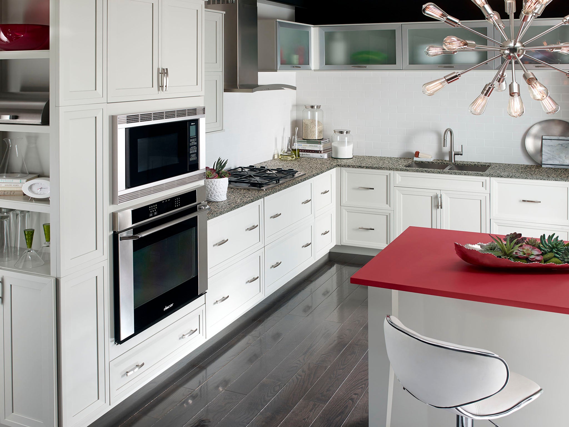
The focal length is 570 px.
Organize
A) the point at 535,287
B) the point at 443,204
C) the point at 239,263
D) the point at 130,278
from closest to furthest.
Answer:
the point at 535,287
the point at 130,278
the point at 239,263
the point at 443,204

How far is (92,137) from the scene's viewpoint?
2.54 metres

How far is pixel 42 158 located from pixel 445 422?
2.24 meters

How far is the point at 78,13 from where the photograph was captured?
2367mm

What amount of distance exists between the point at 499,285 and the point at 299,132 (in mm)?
4046

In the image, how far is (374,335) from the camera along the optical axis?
8.65ft

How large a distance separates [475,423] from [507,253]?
2.59ft

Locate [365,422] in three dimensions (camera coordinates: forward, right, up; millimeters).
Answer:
(2912, 410, -1061)

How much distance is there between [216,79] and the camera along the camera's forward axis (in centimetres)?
401

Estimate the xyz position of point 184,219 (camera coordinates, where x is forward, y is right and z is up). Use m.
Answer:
(3.17, -0.55, -0.03)

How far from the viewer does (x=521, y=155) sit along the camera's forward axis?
5.34 metres

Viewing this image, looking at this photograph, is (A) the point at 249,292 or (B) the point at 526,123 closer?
(A) the point at 249,292

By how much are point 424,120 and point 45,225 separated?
406cm

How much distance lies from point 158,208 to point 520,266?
1772 millimetres

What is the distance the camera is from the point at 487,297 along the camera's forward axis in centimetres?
222

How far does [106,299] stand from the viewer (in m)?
2.73

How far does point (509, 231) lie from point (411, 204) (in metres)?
0.87

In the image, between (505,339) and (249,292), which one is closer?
(505,339)

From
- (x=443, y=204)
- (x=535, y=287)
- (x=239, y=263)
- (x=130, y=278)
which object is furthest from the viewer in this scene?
(x=443, y=204)

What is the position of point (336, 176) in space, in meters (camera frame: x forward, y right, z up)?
(5.54, 0.50, 0.36)

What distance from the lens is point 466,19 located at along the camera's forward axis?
5.20 meters

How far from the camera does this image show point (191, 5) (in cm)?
314

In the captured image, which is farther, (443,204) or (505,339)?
(443,204)
